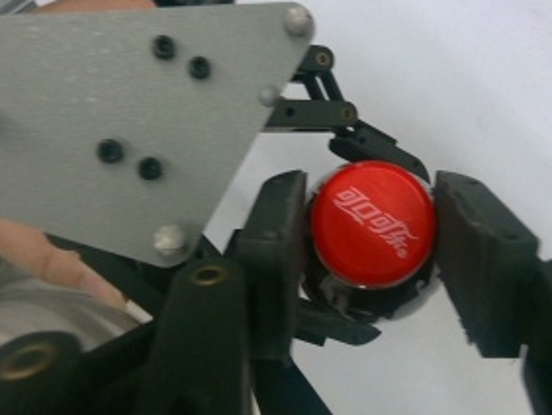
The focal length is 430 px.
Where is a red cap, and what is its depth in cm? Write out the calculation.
Pixel: (374, 218)
Edge pixels: (373, 161), (373, 286)
Apparent size = 286 - 161 = 125 px
Real size ≈ 3.0 cm
Distance = focal length × real size / apparent size = 430 × 3.0 / 125 = 10.3 cm
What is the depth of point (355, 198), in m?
0.100
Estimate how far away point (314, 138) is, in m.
0.332
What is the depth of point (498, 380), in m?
0.288
